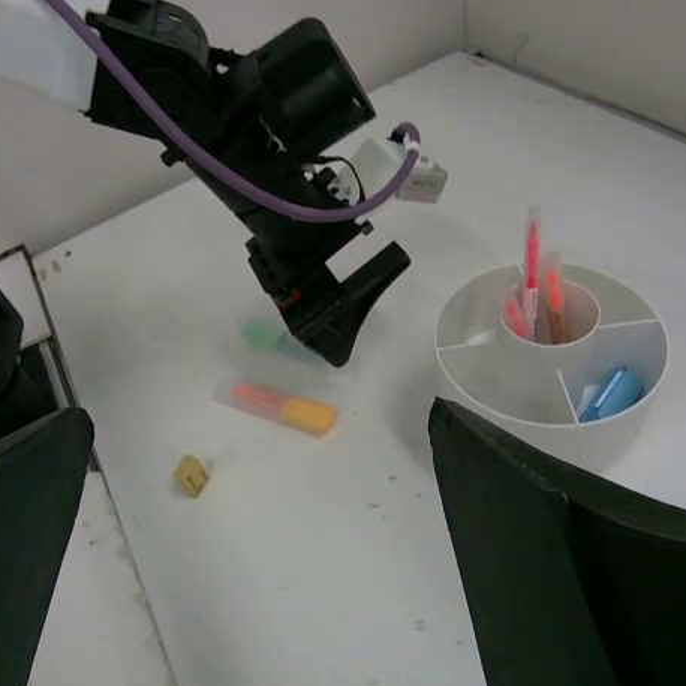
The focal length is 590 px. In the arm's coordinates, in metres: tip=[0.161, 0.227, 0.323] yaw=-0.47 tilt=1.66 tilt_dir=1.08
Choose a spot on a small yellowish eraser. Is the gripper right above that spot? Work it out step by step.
Small yellowish eraser: at (192, 477)
Where the gripper would land: below the image
Gap right in the image: about -0.125 m
Gap up in the image: about 0.165 m
Image right, in the arm's axes = (cos(yaw), sin(yaw)) = (cos(-0.47), sin(-0.47)) = (0.892, -0.453)
Image up, in the arm's axes = (-sin(yaw), cos(yaw)) = (0.453, 0.892)
Move = gap right * image right + gap up * image up = -0.125 * (0.892, -0.453) + 0.165 * (0.453, 0.892) = (-0.037, 0.204) m
New position = tip + move = (0.161, 0.227) + (-0.037, 0.204) = (0.124, 0.431) m
Distance to move = sqrt((-0.037)^2 + 0.204^2) = 0.207 m
Lined up (within 0.02 m)? 0.207 >= 0.02, so no
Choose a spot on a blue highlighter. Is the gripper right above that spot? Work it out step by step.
Blue highlighter: at (622, 388)
Where the gripper would land: below the image
Gap right in the image: about 0.195 m
Gap up in the image: about 0.166 m
Image right, in the arm's axes = (cos(yaw), sin(yaw)) = (cos(-0.47), sin(-0.47)) = (0.892, -0.453)
Image up, in the arm's axes = (-sin(yaw), cos(yaw)) = (0.453, 0.892)
Move = gap right * image right + gap up * image up = 0.195 * (0.892, -0.453) + 0.166 * (0.453, 0.892) = (0.249, 0.060) m
New position = tip + move = (0.161, 0.227) + (0.249, 0.060) = (0.410, 0.287) m
Distance to move = sqrt(0.249^2 + 0.060^2) = 0.256 m
Lined up (within 0.02 m)? 0.256 >= 0.02, so no
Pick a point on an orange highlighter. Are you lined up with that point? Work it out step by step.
Orange highlighter: at (312, 417)
Where the gripper would land: below the image
Gap right in the image: about -0.026 m
Gap up in the image: about 0.211 m
Image right, in the arm's axes = (cos(yaw), sin(yaw)) = (cos(-0.47), sin(-0.47)) = (0.892, -0.453)
Image up, in the arm's axes = (-sin(yaw), cos(yaw)) = (0.453, 0.892)
Move = gap right * image right + gap up * image up = -0.026 * (0.892, -0.453) + 0.211 * (0.453, 0.892) = (0.072, 0.200) m
New position = tip + move = (0.161, 0.227) + (0.072, 0.200) = (0.233, 0.427) m
Distance to move = sqrt(0.072^2 + 0.200^2) = 0.213 m
Lined up (within 0.02 m)? 0.213 >= 0.02, so no
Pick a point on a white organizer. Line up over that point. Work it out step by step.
White organizer: at (532, 388)
Where the gripper would land: below the image
Gap right in the image: about 0.131 m
Gap up in the image: about 0.161 m
Image right, in the arm's axes = (cos(yaw), sin(yaw)) = (cos(-0.47), sin(-0.47)) = (0.892, -0.453)
Image up, in the arm's axes = (-sin(yaw), cos(yaw)) = (0.453, 0.892)
Move = gap right * image right + gap up * image up = 0.131 * (0.892, -0.453) + 0.161 * (0.453, 0.892) = (0.190, 0.084) m
New position = tip + move = (0.161, 0.227) + (0.190, 0.084) = (0.351, 0.311) m
Distance to move = sqrt(0.190^2 + 0.084^2) = 0.208 m
Already lined up (within 0.02 m)? 0.208 >= 0.02, so no
